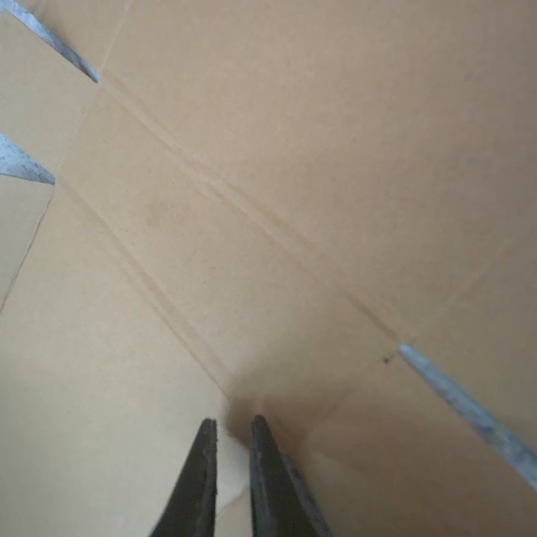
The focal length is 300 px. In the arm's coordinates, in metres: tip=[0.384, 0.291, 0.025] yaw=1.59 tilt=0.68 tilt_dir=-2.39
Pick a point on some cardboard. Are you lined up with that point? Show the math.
Cardboard: at (335, 181)
Where the gripper would land if it went straight down: (239, 424)
Offset right in the image ≈ 0.032 m
Offset up in the image ≈ 0.072 m
Image right, in the arm's axes = (cos(yaw), sin(yaw)) = (cos(1.59), sin(1.59)) = (-0.019, 1.000)
Image up, in the arm's axes = (-sin(yaw), cos(yaw)) = (-1.000, -0.019)
Move = offset right × image right + offset up × image up = 0.032 × (-0.019, 1.000) + 0.072 × (-1.000, -0.019) = (-0.073, 0.031) m
New position = tip + move = (0.384, 0.291) + (-0.073, 0.031) = (0.311, 0.322) m
Length of the move = √((-0.073)² + 0.031²) = 0.079 m
Lined up (within 0.02 m)? 0.079 ≥ 0.02, so no
